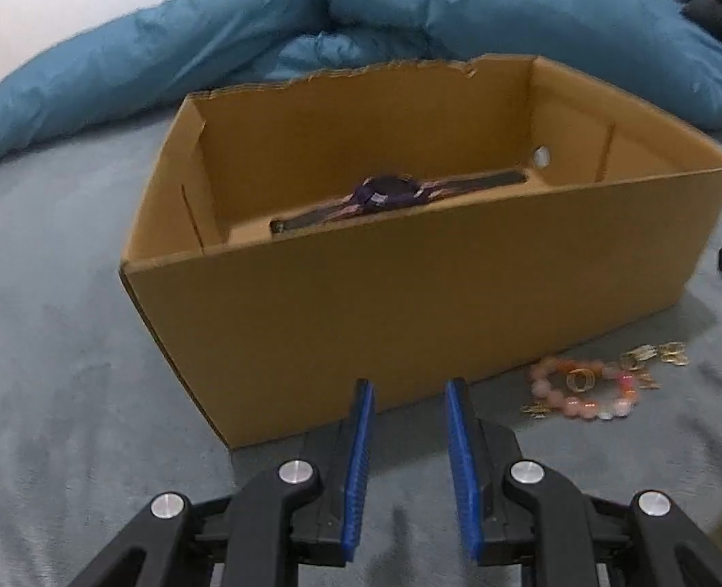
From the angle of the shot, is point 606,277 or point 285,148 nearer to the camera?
point 606,277

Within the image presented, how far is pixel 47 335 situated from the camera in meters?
0.25

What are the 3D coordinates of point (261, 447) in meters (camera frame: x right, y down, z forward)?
(-0.048, 0.073, 0.187)

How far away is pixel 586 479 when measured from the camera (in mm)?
158

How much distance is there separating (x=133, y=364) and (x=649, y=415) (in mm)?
296

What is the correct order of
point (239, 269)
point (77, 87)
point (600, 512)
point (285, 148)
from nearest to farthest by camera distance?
point (600, 512), point (239, 269), point (285, 148), point (77, 87)

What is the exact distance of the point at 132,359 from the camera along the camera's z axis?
0.23 metres

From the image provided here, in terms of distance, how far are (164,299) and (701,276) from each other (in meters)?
0.35

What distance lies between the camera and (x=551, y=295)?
0.560 feet

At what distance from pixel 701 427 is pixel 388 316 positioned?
0.604ft

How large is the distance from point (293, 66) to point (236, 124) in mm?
408

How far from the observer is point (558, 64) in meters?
0.45

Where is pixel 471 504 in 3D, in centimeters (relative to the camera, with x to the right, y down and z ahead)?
(2.0, 4.1, 7.1)

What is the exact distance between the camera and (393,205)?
313mm

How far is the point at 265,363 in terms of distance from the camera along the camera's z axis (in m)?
0.15

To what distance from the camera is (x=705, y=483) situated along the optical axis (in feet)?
0.46

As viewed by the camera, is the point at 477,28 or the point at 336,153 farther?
the point at 477,28

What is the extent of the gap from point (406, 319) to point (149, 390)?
0.16 m

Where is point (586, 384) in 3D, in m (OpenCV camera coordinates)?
(0.118, 0.049, 0.195)

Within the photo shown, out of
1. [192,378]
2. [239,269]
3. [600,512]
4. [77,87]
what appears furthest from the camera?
[77,87]

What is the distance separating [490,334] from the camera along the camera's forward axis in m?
0.18

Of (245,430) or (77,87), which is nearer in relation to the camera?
(245,430)

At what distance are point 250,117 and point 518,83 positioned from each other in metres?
0.23
